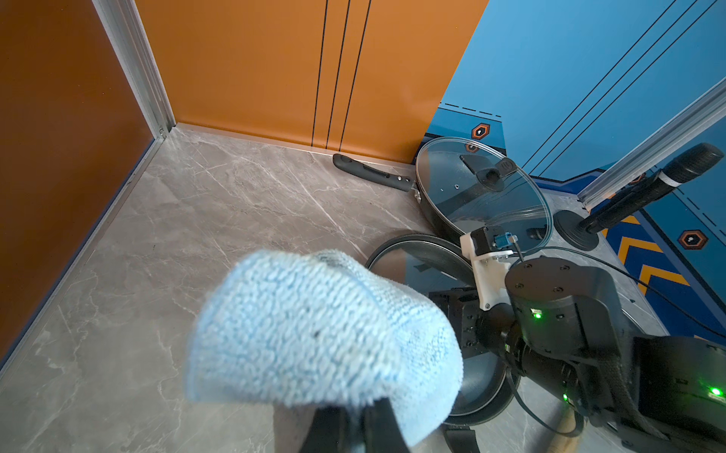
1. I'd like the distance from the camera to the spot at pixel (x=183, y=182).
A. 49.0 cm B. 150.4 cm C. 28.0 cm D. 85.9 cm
A.
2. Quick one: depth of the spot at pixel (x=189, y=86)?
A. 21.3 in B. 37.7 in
A.
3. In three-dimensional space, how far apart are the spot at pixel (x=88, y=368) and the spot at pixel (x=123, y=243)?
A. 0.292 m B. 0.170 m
B.
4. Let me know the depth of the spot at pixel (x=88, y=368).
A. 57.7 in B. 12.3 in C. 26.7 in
B.
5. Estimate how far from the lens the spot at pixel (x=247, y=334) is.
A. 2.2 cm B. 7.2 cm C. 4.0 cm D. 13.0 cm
B.
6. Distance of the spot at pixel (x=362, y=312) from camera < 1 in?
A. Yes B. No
B.
